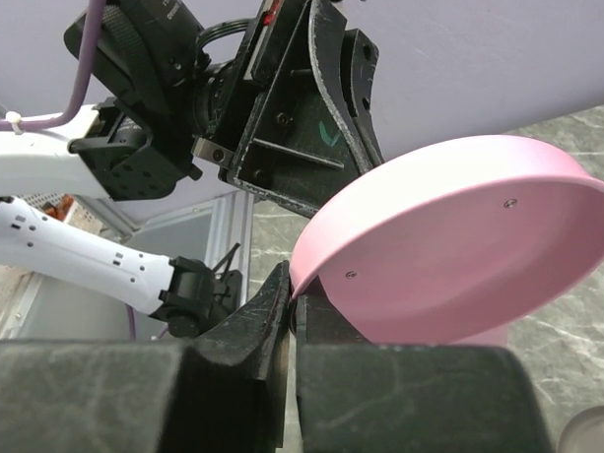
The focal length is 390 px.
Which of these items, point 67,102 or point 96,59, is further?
point 67,102

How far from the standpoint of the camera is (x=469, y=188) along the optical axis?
8.9 cm

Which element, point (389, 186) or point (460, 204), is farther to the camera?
point (460, 204)

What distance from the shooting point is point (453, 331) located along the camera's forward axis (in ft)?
0.570

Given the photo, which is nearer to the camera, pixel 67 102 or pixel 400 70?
pixel 400 70

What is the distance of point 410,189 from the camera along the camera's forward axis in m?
0.094

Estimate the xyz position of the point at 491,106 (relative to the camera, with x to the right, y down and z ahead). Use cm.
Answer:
(31.8, -20.1, 64.0)

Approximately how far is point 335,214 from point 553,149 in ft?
0.201

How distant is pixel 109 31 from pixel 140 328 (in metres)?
0.575

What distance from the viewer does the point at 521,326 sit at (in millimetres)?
455

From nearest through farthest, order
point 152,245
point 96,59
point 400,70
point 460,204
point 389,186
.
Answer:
point 389,186
point 460,204
point 96,59
point 400,70
point 152,245

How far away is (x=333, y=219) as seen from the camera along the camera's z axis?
0.348 ft

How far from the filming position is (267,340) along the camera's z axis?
0.259ft

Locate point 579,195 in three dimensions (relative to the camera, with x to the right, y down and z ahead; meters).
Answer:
(0.087, -0.010, 0.119)

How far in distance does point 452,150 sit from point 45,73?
27.50 inches

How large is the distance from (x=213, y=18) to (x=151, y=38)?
1.201ft

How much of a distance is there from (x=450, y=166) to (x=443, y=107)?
61.1cm

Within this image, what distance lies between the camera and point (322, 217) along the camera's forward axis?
111mm

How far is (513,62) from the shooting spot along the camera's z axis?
22.98 inches

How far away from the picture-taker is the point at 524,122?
66.2 centimetres

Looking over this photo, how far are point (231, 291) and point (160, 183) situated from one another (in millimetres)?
364

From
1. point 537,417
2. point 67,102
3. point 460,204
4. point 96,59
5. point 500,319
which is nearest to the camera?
point 537,417

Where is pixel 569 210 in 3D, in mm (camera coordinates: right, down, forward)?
(90, -5, 128)
